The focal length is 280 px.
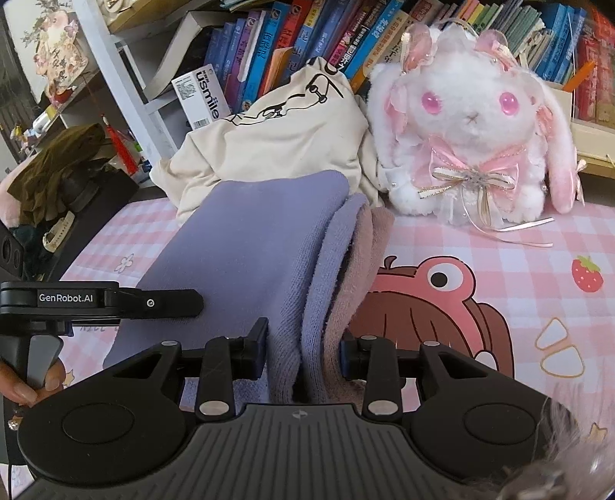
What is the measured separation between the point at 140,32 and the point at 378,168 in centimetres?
44.5

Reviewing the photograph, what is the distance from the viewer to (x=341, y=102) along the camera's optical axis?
0.284m

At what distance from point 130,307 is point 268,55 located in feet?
1.161

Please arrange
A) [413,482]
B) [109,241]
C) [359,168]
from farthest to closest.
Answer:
[109,241] > [359,168] > [413,482]

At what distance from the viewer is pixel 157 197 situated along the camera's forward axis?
51.1 cm

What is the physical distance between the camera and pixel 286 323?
0.118m

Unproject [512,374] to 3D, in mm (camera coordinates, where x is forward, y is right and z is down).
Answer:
(133, 138, 75)

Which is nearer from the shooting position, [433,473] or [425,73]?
[433,473]

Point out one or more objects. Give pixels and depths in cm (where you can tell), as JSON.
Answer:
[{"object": "folded purple sweater", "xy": [246, 246]}, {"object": "cream garment", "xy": [277, 146], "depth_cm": 31.3}, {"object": "plush rabbit", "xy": [473, 127], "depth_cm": 16.6}]

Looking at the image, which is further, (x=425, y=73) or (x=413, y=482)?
(x=425, y=73)

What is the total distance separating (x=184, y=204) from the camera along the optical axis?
36.8cm

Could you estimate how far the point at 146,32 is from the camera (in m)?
0.324

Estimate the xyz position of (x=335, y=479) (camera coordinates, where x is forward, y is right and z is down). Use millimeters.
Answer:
(37, 6, 38)

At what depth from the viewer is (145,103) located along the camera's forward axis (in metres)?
0.372

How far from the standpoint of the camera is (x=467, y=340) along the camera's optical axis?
0.162 m

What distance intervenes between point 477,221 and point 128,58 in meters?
0.530

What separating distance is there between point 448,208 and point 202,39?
40.1 cm

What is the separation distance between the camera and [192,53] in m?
0.329
